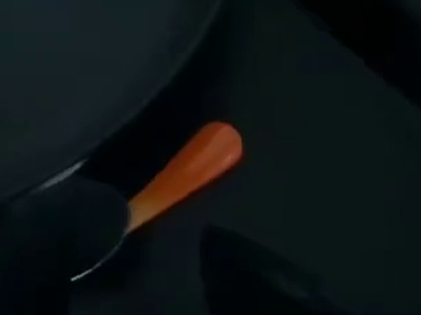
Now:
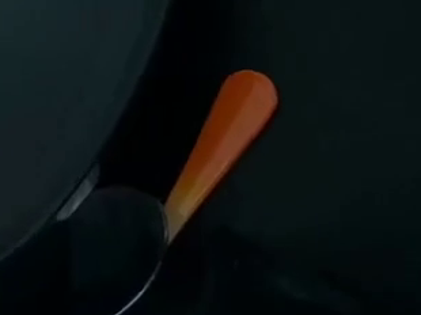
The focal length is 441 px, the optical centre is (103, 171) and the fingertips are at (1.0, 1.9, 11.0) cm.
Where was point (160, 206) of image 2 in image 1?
[126, 202]
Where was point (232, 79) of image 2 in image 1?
[209, 127]
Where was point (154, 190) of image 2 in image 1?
[122, 191]
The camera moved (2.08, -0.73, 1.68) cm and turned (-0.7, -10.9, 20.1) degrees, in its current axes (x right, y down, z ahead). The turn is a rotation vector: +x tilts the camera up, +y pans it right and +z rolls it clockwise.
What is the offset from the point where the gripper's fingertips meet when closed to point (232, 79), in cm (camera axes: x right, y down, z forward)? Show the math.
Same point in image 1: (209, 127)
Lens distortion: small
With the camera's turn undone = (209, 127) rotated by (0.7, 10.9, -20.1) degrees = (277, 68)
Parallax in x = 277 - 232 = 45 px
Pixels from centre = 277 - 103 = 174 px
Depth = (focal length · move right - pixels from centre · move ahead) / parallax = (441 · 2.08 - 174 · 1.68) / 45 = (917.28 - 292.32) / 45 = 624.96 / 45 = 13.9 cm
Right of the camera = (x - centre x) · depth / focal length = (232 - 103) · 13.9 / 441 = 4.1 cm
Down from the camera = (y - centre y) · depth / focal length = (79 - 171) · 13.9 / 441 = -2.9 cm
From the fingertips = (right, down, depth) - fingertips = (4.1, -2.9, 13.9) - (1.0, 1.9, 11.0) = (3.1, -4.8, 2.9) cm
Between the fingers? no
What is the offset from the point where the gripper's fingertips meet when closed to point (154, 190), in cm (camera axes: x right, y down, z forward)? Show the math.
Same point in image 1: (122, 191)
Lens distortion: small
With the camera's turn undone = (122, 191) rotated by (0.7, 10.9, -20.1) degrees = (211, 163)
Parallax in x = 211 - 154 = 57 px
Pixels from centre = 211 - 103 = 108 px
Depth = (focal length · move right - pixels from centre · move ahead) / parallax = (441 · 2.08 - 108 · 1.68) / 57 = (917.28 - 181.44) / 57 = 735.84 / 57 = 12.9 cm
Right of the camera = (x - centre x) · depth / focal length = (154 - 103) · 12.9 / 441 = 1.5 cm
Down from the camera = (y - centre y) · depth / focal length = (190 - 171) · 12.9 / 441 = 0.6 cm
From the fingertips = (right, down, depth) - fingertips = (1.5, 0.6, 12.9) - (1.0, 1.9, 11.0) = (0.5, -1.3, 1.9) cm
Between the fingers? no
